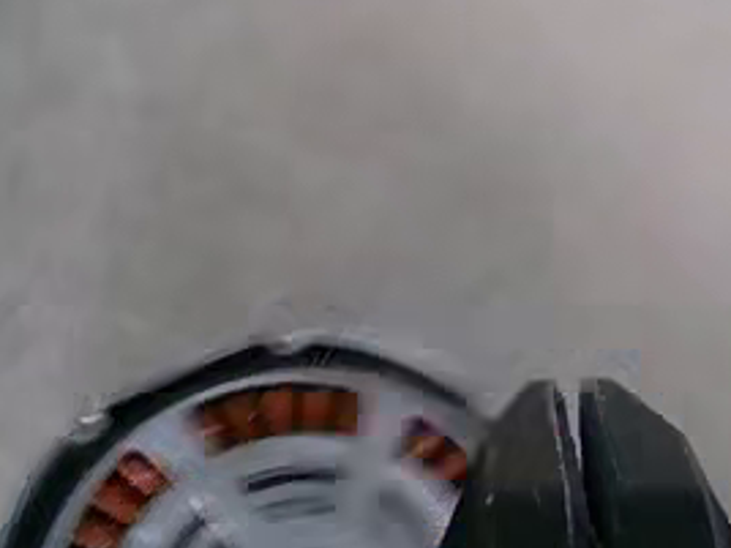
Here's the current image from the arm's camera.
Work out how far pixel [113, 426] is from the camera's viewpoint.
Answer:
Close to 13.5 centimetres.
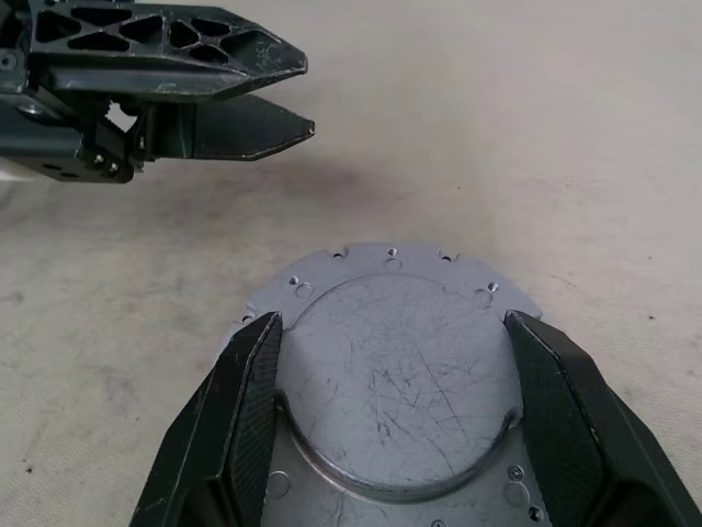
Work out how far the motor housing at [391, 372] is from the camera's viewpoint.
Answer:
Close to 9.8 centimetres.
